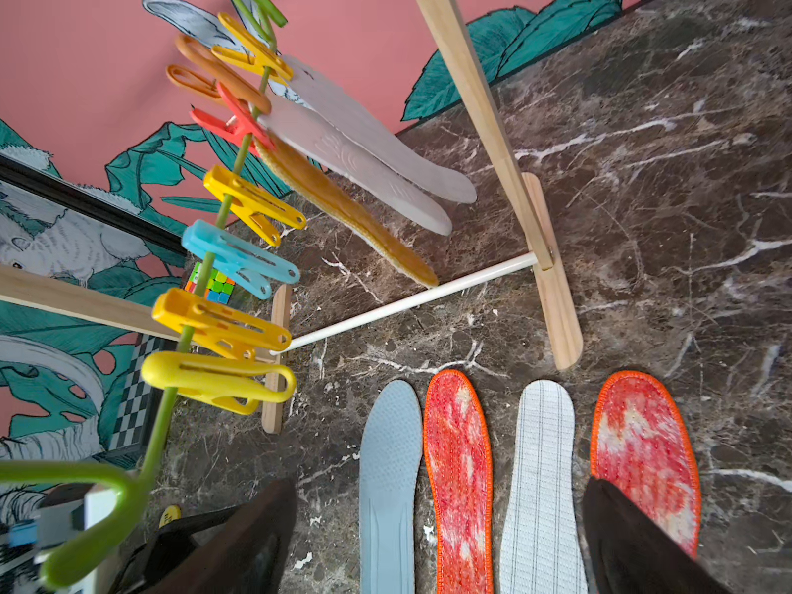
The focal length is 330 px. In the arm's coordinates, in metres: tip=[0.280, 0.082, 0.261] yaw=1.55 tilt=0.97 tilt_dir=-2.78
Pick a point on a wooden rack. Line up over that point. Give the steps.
Wooden rack: at (478, 113)
Spot straight below the gripper: (570, 472)
Error right in the image ≈ 0.007 m (measured in the arm's xy plane; from this camera angle, the point appears left of the landing spot)
Error up in the image ≈ 0.173 m
Image right, in the arm's axes = (cos(yaw), sin(yaw)) = (cos(1.55), sin(1.55)) = (0.021, 1.000)
Image up, in the arm's axes = (-sin(yaw), cos(yaw)) = (-1.000, 0.021)
Move = error right · image right + error up · image up = 0.007 · (0.021, 1.000) + 0.173 · (-1.000, 0.021) = (-0.173, 0.011) m
Target = tip + move = (0.280, 0.082) + (-0.173, 0.011) = (0.107, 0.093) m
Length of the move = √((-0.173)² + 0.011²) = 0.173 m
Lined up to begin with (within 0.02 m)? 0.173 ≥ 0.02, so no
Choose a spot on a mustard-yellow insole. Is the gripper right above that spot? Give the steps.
Mustard-yellow insole: at (344, 209)
Spot straight below the gripper: (570, 472)
Error right in the image ≈ -0.123 m
Error up in the image ≈ 0.184 m
Image right, in the arm's axes = (cos(yaw), sin(yaw)) = (cos(1.55), sin(1.55)) = (0.021, 1.000)
Image up, in the arm's axes = (-sin(yaw), cos(yaw)) = (-1.000, 0.021)
Move = error right · image right + error up · image up = -0.123 · (0.021, 1.000) + 0.184 · (-1.000, 0.021) = (-0.187, -0.119) m
Target = tip + move = (0.280, 0.082) + (-0.187, -0.119) = (0.093, -0.037) m
Length of the move = √((-0.187)² + (-0.119)²) = 0.222 m
Lined up (within 0.02 m)? 0.222 ≥ 0.02, so no
